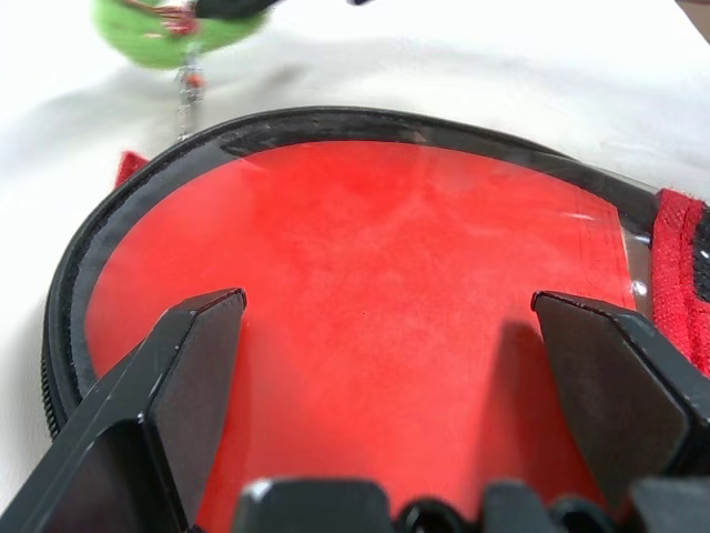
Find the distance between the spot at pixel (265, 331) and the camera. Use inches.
4.2
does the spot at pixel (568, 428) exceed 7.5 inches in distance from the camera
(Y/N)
N
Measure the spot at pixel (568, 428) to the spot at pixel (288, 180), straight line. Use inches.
4.2
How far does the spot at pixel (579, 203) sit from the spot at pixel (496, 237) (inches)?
1.3
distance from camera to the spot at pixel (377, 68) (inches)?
10.0
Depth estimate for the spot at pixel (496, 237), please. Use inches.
5.1
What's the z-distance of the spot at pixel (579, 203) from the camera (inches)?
5.5
